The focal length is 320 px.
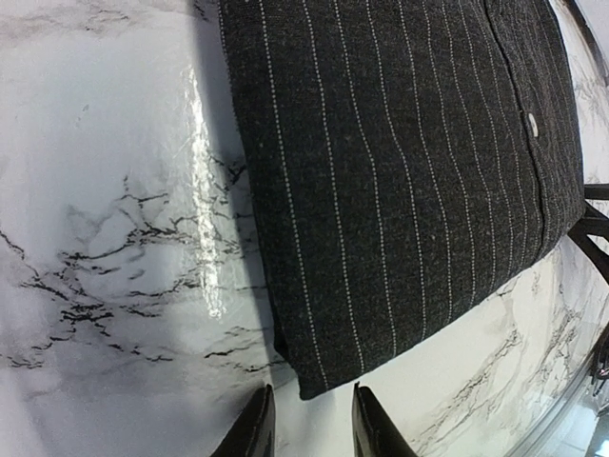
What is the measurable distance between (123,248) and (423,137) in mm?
96

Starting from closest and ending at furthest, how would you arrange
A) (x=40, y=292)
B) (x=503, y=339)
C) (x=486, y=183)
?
(x=40, y=292)
(x=486, y=183)
(x=503, y=339)

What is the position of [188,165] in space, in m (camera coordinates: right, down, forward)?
(-0.034, -0.019, 0.084)

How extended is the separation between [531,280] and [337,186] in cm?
17.2

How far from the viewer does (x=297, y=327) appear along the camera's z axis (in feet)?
0.28

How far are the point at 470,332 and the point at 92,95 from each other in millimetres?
182

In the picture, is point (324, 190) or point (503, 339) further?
point (503, 339)

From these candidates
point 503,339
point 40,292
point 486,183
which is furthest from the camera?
point 503,339

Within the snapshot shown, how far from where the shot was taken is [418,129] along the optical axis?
0.312 feet

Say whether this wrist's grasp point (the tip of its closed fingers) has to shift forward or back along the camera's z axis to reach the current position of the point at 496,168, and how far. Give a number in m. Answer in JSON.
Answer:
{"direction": "forward", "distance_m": 0.020}

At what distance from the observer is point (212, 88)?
0.281ft

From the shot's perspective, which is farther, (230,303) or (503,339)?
(503,339)

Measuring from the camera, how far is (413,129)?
0.09 metres

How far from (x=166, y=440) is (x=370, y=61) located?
132 millimetres

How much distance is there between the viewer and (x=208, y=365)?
0.09m

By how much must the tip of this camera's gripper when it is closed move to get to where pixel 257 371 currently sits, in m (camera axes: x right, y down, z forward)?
(-0.018, -0.010, 0.001)

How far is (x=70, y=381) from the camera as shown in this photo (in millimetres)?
68

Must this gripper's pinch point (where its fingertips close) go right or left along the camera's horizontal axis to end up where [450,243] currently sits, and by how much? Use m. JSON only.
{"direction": "right", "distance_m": 0.045}

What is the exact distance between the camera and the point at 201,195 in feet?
0.28

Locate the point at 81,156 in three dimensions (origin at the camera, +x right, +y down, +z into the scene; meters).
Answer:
(-0.062, -0.021, 0.070)

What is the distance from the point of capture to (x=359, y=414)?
0.08 m

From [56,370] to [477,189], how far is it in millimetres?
150

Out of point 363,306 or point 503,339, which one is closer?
point 363,306

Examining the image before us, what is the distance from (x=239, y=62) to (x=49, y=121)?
56 millimetres

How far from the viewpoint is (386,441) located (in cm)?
6.1

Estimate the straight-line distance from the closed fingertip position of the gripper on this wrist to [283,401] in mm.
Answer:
12

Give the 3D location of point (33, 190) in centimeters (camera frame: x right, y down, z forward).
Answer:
(-7.4, -1.2, 6.4)
